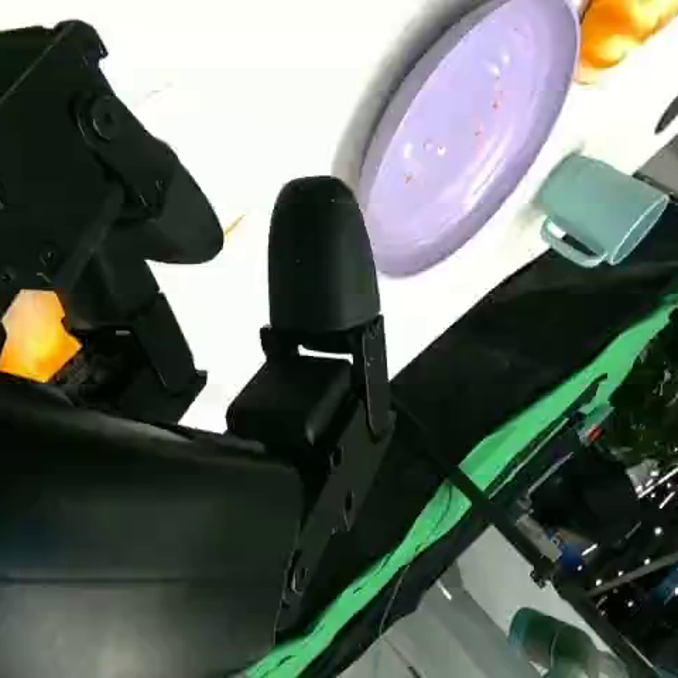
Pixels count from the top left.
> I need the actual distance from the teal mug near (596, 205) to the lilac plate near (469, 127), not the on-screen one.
21 centimeters
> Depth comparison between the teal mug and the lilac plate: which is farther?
the teal mug
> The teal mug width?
11 centimeters
